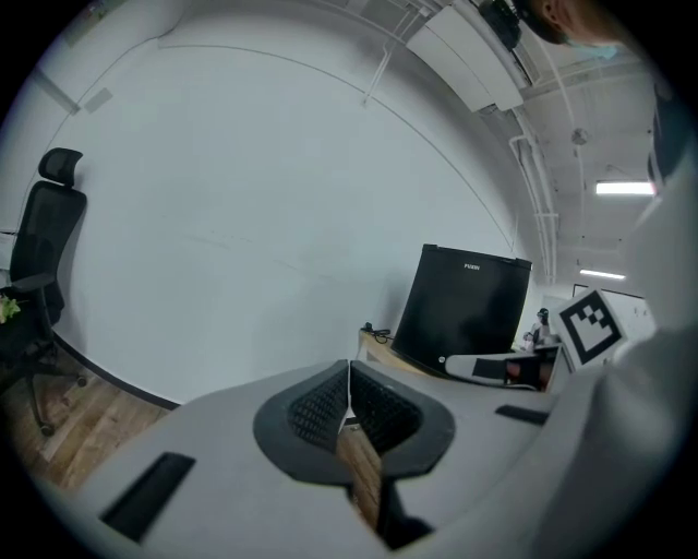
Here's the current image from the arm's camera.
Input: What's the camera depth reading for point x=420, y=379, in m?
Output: ~0.073 meters
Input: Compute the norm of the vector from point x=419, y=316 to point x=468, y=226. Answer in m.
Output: ~1.188 meters
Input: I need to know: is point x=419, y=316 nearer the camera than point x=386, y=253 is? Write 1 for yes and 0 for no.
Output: 1
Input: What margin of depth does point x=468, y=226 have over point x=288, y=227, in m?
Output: ~0.565 meters
